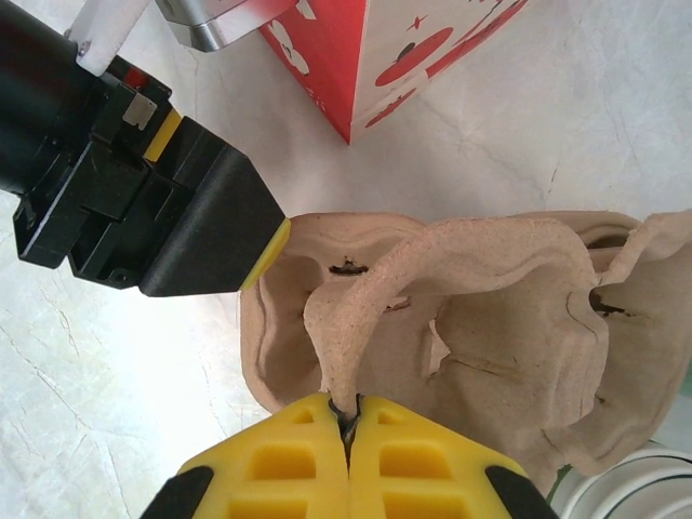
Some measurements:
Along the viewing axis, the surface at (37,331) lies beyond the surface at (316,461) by 22.7 centimeters.
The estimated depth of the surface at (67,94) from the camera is 12.6 centimeters.
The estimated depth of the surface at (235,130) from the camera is 29.1 centimeters.
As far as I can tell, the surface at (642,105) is 29.2 centimeters from the camera.
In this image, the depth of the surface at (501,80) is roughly 29.1 centimeters.
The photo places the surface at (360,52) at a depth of 14.3 centimeters.
